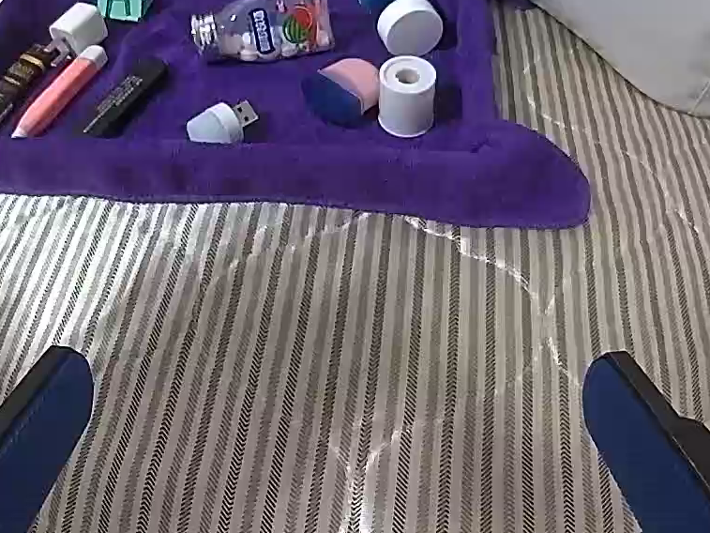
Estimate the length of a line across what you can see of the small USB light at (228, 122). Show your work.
Real size ≈ 3.5 cm
Endpoints: (187, 122), (255, 122)
Size in the image = 255 − 187 = 68 px
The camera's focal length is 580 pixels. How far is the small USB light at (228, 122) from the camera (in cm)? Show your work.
Depth = focal length × real size ÷ size in the image = 580 × 3.5 ÷ 68 = 29.9 cm
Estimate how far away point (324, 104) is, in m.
0.298
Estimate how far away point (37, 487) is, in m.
0.079
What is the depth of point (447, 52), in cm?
33.4
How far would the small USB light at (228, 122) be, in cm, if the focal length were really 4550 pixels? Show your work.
Depth = focal length × real size ÷ size in the image = 4550 × 3.5 ÷ 68 = 234.2 cm
